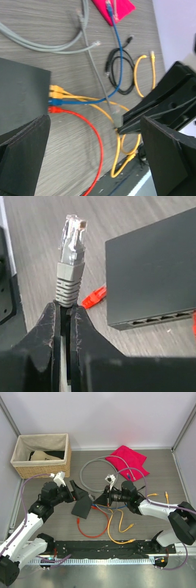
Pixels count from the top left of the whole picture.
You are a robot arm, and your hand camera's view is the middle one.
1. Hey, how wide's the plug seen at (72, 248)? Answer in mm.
Roughly 12 millimetres.
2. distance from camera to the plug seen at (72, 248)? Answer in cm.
Roughly 13.6 centimetres.
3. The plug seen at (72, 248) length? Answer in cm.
Roughly 4.3 centimetres.
